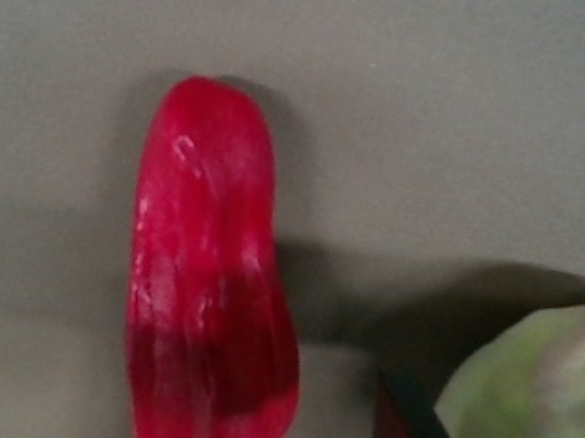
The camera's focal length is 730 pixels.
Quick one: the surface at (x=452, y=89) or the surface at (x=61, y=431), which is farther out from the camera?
Farther: the surface at (x=61, y=431)
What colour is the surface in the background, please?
Grey
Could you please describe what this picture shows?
A shiny, elongated red object that looks like a chili pepper lies on a plain grey surface, with part of a rounded pale green object at the lower right.
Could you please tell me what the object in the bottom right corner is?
It is a rounded, pale green object with a pinkish patch, only partly in view, so I can't say for certain what it is.
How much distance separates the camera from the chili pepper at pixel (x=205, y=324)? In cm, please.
The camera is 16.1 centimeters from the chili pepper at pixel (x=205, y=324).
